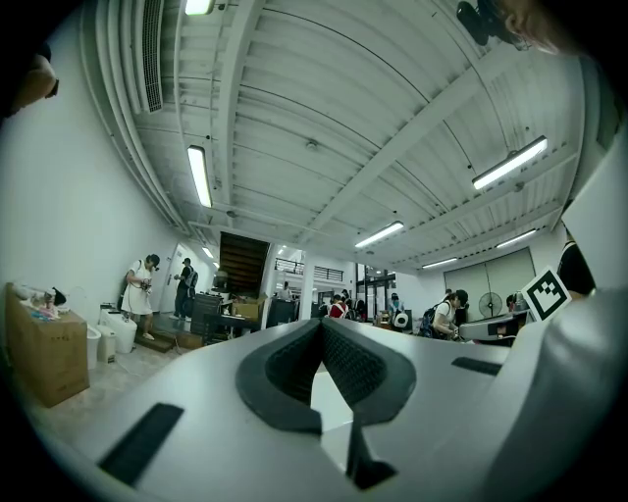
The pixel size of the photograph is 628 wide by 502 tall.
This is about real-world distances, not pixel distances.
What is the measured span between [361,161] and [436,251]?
13.214 ft

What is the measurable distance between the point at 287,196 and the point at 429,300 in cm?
609.3

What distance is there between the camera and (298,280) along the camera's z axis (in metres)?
4.52

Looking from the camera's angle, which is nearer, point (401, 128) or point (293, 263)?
point (401, 128)

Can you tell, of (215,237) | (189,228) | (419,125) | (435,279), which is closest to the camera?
(419,125)

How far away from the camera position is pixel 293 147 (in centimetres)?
149.9

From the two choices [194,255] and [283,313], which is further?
[194,255]

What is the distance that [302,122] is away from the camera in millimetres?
1214

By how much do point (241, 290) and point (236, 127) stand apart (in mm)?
3979

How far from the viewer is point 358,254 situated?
444.1cm

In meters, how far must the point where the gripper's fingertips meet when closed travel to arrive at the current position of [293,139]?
1.82

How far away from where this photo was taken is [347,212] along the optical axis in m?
2.60

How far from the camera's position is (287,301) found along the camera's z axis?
329.4cm

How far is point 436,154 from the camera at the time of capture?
1286 mm

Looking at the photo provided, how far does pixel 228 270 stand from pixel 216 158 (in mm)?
3214

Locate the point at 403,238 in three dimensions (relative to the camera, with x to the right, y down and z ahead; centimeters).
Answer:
(205.3, -23.2, 322.2)

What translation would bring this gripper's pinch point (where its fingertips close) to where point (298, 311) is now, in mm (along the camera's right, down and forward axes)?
(-460, 1489, 3337)

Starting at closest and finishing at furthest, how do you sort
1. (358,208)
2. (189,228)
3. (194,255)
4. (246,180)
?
(246,180) → (358,208) → (189,228) → (194,255)

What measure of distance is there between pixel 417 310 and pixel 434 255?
7.878 ft

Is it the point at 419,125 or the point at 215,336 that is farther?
the point at 215,336

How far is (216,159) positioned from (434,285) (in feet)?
23.65

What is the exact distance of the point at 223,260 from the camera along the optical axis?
380.9cm

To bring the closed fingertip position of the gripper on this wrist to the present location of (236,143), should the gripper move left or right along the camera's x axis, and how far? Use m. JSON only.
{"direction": "left", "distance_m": 0.957}

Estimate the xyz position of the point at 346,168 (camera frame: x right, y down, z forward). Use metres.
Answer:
(0.375, -1.022, 1.725)

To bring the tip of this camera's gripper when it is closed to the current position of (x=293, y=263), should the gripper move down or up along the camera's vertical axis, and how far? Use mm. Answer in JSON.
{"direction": "down", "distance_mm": 407}

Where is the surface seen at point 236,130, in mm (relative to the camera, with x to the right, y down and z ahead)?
(-884, -1299, 1256)

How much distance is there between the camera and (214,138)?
1.29m
